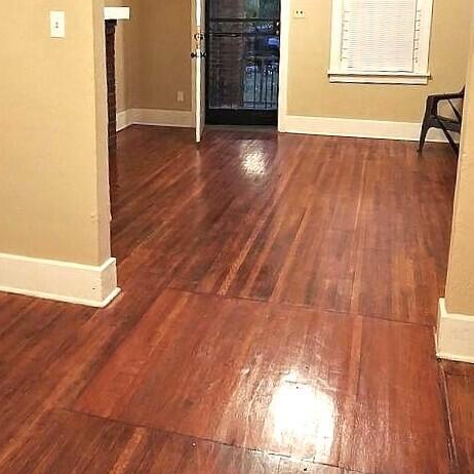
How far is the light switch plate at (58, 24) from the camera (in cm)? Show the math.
Edges: (57, 10), (57, 38)
Actual size ≈ 11.6 cm
Apparent size = 38 − 10 = 28 px
Focal length ≈ 620 px
Distance = focal length × actual size / apparent size = 620 × 11.6 / 28 = 256.9 cm
